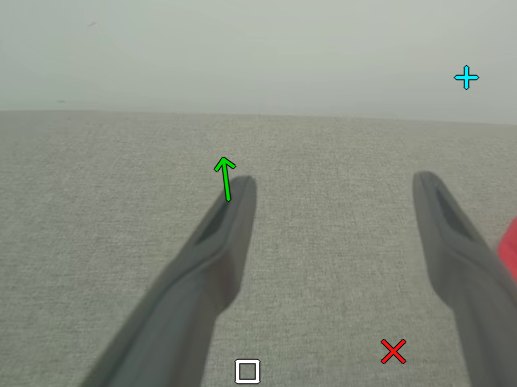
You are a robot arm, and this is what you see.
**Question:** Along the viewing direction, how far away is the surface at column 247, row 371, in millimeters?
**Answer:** About 201 mm

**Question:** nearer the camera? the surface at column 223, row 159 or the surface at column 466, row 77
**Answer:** The surface at column 223, row 159

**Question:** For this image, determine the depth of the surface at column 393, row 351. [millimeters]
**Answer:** About 200 mm

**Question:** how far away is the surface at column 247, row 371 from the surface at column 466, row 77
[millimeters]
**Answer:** About 528 mm

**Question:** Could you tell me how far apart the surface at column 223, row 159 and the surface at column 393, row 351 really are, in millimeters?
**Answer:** About 207 mm

